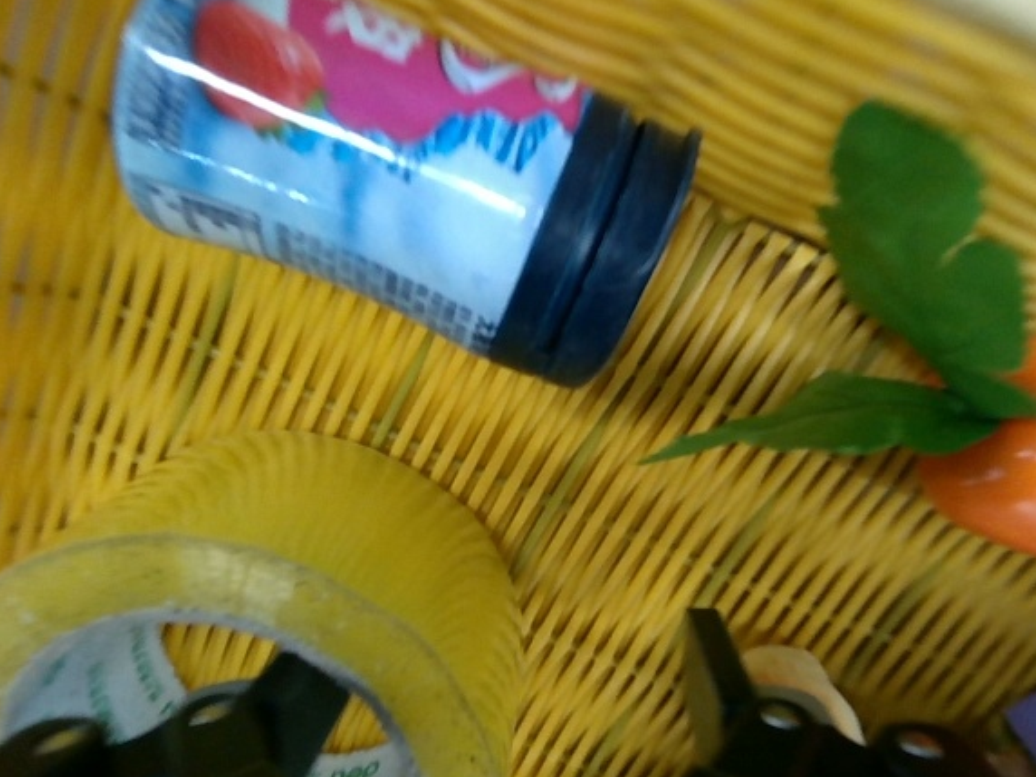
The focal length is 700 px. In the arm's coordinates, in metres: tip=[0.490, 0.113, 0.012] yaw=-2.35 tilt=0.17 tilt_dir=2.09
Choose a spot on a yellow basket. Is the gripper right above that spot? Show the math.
Yellow basket: at (140, 341)
Where the gripper would land: (523, 634)
Offset right in the picture ≈ -0.085 m
Offset up in the picture ≈ 0.069 m
Picture right, in the arm's axes = (cos(yaw), sin(yaw)) = (cos(-2.35), sin(-2.35)) = (-0.703, -0.711)
Picture up, in the arm's axes = (-sin(yaw), cos(yaw)) = (0.711, -0.703)
Move = offset right * picture right + offset up * picture up = -0.085 * (-0.703, -0.711) + 0.069 * (0.711, -0.703) = (0.109, 0.012) m
Target = tip + move = (0.490, 0.113) + (0.109, 0.012) = (0.599, 0.125) m
Distance to move = sqrt(0.109^2 + 0.012^2) = 0.110 m
Lined up (within 0.02 m)? 0.110 >= 0.02, so no
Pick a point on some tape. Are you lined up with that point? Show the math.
Tape: at (305, 540)
Where the gripper would land: (523, 634)
Offset right in the picture ≈ -0.036 m
Offset up in the picture ≈ 0.041 m
Picture right, in the arm's axes = (cos(yaw), sin(yaw)) = (cos(-2.35), sin(-2.35)) = (-0.703, -0.711)
Picture up, in the arm's axes = (-sin(yaw), cos(yaw)) = (0.711, -0.703)
Move = offset right * picture right + offset up * picture up = -0.036 * (-0.703, -0.711) + 0.041 * (0.711, -0.703) = (0.054, -0.003) m
Target = tip + move = (0.490, 0.113) + (0.054, -0.003) = (0.544, 0.110) m
Distance to move = sqrt(0.054^2 + (-0.003)^2) = 0.054 m
Lined up (within 0.02 m)? 0.054 >= 0.02, so no
